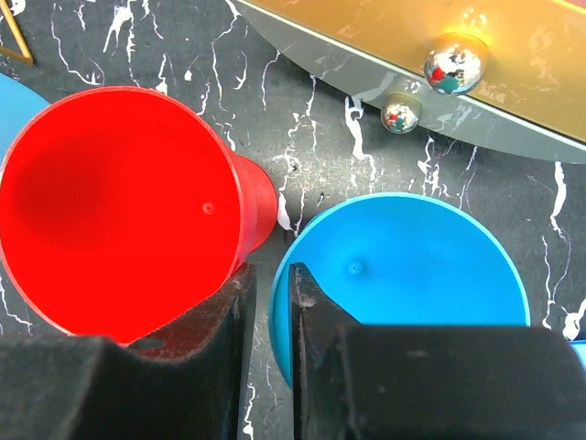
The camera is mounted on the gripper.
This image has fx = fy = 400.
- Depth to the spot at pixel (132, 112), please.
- 0.149m
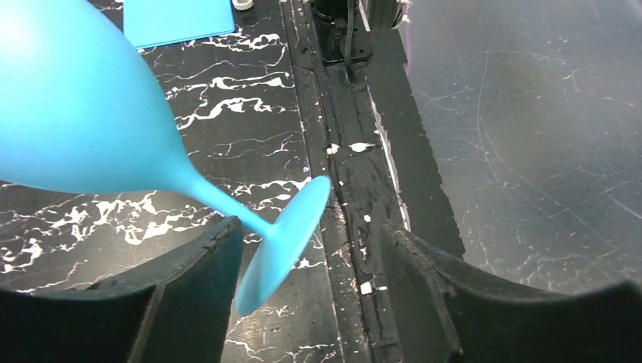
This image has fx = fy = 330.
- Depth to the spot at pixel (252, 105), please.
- 0.425m
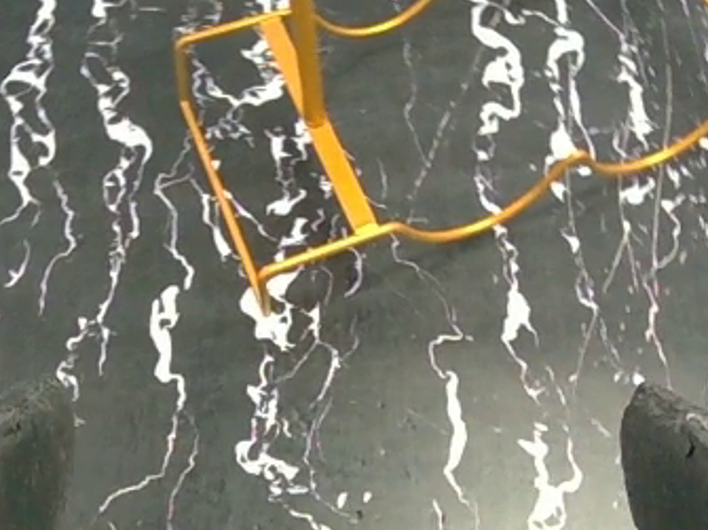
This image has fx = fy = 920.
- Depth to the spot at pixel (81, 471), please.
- 0.428m
